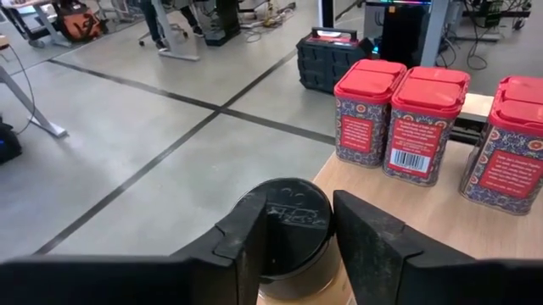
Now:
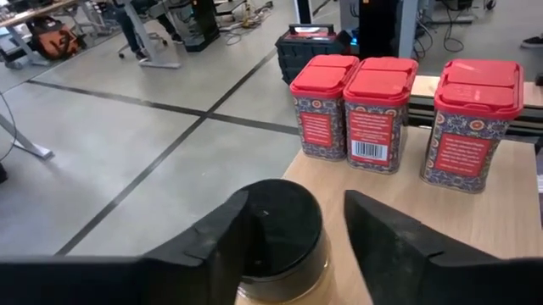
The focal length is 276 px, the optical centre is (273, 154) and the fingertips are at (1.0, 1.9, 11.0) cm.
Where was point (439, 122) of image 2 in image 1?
[492, 138]
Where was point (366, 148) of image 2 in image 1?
[407, 158]
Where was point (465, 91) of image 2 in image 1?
[526, 109]
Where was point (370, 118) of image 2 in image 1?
[417, 127]
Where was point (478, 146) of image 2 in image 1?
[534, 167]
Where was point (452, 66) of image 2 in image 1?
[509, 82]
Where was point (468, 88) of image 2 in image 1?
[530, 106]
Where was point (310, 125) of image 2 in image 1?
[350, 129]
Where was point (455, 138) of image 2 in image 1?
[508, 156]
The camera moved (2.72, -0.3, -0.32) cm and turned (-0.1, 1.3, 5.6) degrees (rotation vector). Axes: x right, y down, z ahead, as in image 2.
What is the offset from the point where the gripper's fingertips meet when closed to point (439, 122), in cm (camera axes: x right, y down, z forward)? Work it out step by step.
Same point in image 1: (492, 138)
Lens distortion: small
With the camera's turn undone = (492, 138) rotated by (0.1, -1.3, -5.6) degrees = (479, 117)
Disparity in x = 479 - 439 = 40 px
Pixels from centre = 479 - 273 = 206 px
Depth = (focal length * move right - pixels from centre * move ahead) / disparity = (276 * 2.72 - 206 * (-0.32)) / 40 = (750.72 - (-65.92)) / 40 = 816.64 / 40 = 20.4 cm
Right of the camera = (x - centre x) * depth / focal length = (439 - 273) * 20.4 / 276 = 12.3 cm
Down from the camera = (y - centre y) * depth / focal length = (122 - 154) * 20.4 / 276 = -2.4 cm
From the fingertips = (right, down, depth) - fingertips = (12.3, -2.4, 20.4) - (1.0, 1.9, 11.0) = (11.3, -4.3, 9.4) cm
Between the fingers? no
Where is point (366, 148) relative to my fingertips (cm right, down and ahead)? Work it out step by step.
Same point in image 1: (407, 158)
Lens distortion: small
With the camera's turn undone = (407, 158) rotated by (0.1, -1.3, -5.6) degrees = (399, 145)
Disparity in x = 399 - 366 = 33 px
Pixels from centre = 399 - 273 = 126 px
Depth = (focal length * move right - pixels from centre * move ahead) / disparity = (276 * 2.72 - 126 * (-0.32)) / 33 = (750.72 - (-40.32)) / 33 = 791.04 / 33 = 24.0 cm
Right of the camera = (x - centre x) * depth / focal length = (366 - 273) * 24.0 / 276 = 8.1 cm
Down from the camera = (y - centre y) * depth / focal length = (148 - 154) * 24.0 / 276 = -0.5 cm
From the fingertips = (right, down, depth) - fingertips = (8.1, -0.5, 24.0) - (1.0, 1.9, 11.0) = (7.1, -2.4, 13.0) cm
Between the fingers? no
